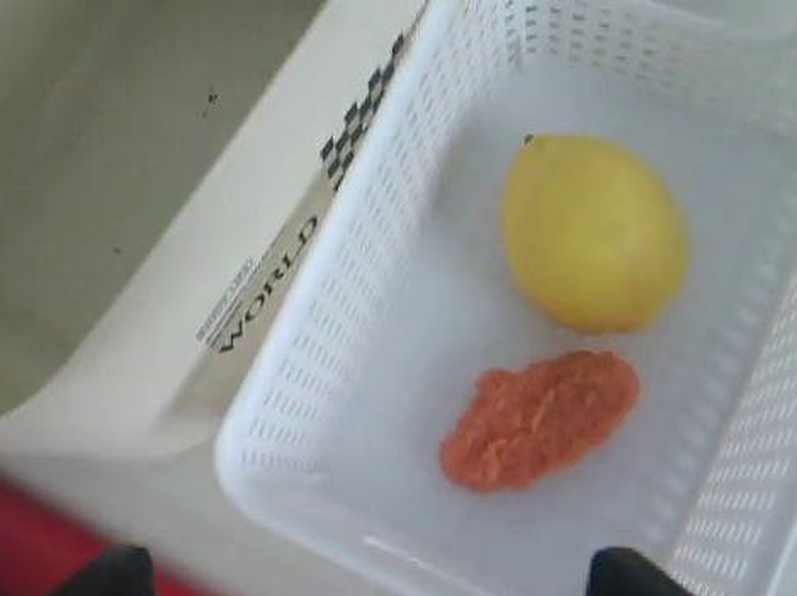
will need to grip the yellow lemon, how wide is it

5.7 cm or so.

